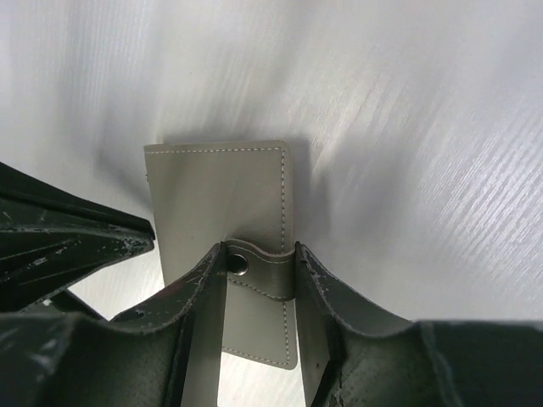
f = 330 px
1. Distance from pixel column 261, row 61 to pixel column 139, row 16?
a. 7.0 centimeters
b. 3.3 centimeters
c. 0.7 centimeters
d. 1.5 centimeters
a. 7.0 centimeters
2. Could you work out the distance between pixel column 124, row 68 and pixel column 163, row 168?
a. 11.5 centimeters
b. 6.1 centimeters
b. 6.1 centimeters
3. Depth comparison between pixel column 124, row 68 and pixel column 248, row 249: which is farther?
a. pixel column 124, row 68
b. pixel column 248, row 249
a. pixel column 124, row 68
